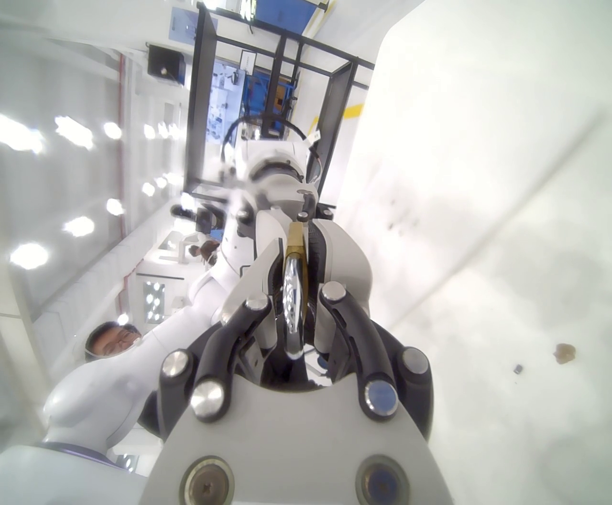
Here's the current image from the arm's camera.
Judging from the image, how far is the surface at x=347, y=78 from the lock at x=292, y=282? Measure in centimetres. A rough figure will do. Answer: ~123 cm
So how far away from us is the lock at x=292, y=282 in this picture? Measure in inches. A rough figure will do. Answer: Somewhere near 4 in.
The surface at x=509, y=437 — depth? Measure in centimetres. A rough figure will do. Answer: I'd estimate 15 cm.
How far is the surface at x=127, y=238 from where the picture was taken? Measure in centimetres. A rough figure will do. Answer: Approximately 437 cm.
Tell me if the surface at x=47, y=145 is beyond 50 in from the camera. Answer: yes
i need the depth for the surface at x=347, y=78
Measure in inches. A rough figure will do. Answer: 41 in.
